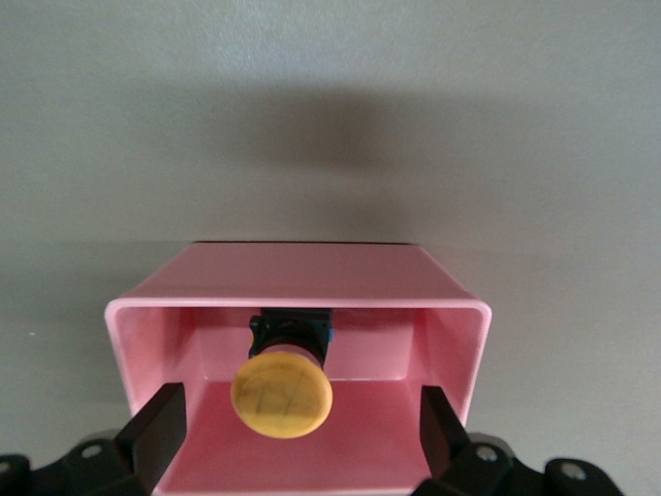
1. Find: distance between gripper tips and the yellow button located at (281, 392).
About 2.0 cm from the yellow button located at (281, 392).
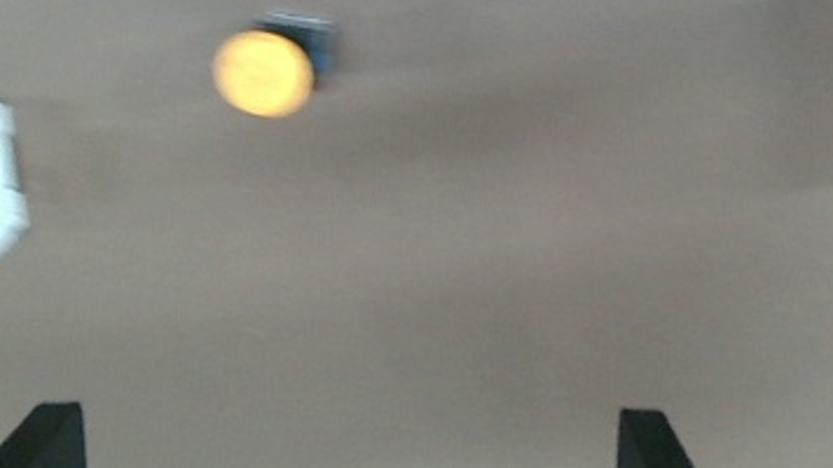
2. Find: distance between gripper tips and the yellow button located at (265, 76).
About 26.8 cm from the yellow button located at (265, 76).
